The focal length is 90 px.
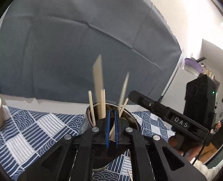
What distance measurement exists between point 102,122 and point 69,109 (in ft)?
0.95

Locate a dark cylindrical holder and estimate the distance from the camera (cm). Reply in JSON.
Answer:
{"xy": [89, 120], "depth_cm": 12.6}

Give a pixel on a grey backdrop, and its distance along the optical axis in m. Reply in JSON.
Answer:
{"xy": [83, 46], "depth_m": 0.261}

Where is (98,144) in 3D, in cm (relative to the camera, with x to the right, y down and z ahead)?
(-1.0, 4.5, 6.4)

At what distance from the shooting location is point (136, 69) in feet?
1.42

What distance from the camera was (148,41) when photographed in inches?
14.50

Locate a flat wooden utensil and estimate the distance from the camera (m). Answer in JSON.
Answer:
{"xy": [98, 77], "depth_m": 0.354}

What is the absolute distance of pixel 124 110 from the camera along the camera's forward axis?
0.19 meters

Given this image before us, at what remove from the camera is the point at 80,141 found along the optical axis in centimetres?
6.3

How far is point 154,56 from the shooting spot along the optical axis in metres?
0.45

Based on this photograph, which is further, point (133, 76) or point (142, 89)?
point (142, 89)

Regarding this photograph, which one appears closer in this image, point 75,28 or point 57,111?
point 75,28

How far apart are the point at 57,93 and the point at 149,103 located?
0.32 metres

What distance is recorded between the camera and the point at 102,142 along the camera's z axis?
0.216 feet

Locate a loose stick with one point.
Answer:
(130,176)

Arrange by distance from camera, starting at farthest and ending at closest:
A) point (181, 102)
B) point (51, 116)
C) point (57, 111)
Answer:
point (181, 102) → point (57, 111) → point (51, 116)

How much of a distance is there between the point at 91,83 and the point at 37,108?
26.9 cm

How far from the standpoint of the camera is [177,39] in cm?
47.6

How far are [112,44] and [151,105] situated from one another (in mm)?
273

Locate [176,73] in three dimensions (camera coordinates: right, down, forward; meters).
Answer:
(0.661, -0.167, 0.715)

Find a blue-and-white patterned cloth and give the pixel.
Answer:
[33, 133]

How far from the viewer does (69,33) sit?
0.21 m
